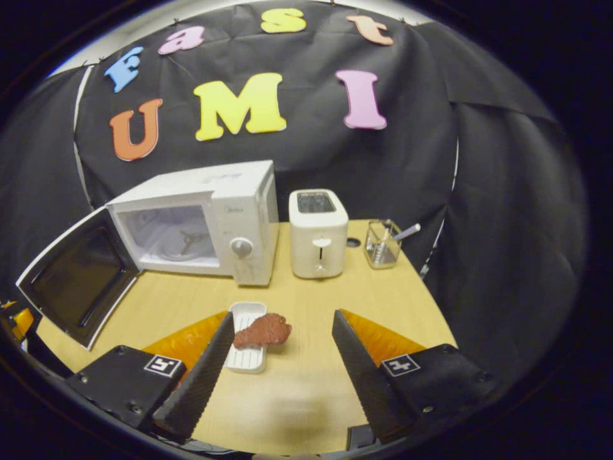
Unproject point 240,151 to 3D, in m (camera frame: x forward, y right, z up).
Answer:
(0.708, -0.246, 0.349)

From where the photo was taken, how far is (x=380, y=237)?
56.3cm

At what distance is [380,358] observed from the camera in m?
0.080

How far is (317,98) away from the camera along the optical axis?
625 millimetres

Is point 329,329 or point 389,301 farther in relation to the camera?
point 389,301

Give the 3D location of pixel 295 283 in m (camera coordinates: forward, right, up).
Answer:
(0.477, -0.023, -0.145)

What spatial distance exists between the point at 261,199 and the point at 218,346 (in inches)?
12.74

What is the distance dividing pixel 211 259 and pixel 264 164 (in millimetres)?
337

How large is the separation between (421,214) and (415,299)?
0.598 meters

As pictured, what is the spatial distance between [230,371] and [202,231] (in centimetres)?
46.9

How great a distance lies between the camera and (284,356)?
29.5cm

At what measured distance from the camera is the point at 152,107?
522mm

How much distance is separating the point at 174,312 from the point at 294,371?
0.303m

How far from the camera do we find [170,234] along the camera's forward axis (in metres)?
0.559

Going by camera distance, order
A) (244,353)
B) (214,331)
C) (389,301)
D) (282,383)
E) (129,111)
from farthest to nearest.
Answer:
(129,111) > (389,301) > (244,353) > (282,383) > (214,331)

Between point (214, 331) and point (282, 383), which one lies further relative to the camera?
point (282, 383)

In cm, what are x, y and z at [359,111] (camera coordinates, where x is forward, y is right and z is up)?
(64.4, 22.2, 51.0)

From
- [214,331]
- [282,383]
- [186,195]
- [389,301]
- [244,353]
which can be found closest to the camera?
[214,331]

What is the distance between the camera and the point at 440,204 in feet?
2.744

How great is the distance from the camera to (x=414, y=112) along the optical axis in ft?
2.067

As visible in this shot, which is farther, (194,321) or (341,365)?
(194,321)

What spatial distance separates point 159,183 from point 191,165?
11.07 inches

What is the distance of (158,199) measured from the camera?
1.130 ft
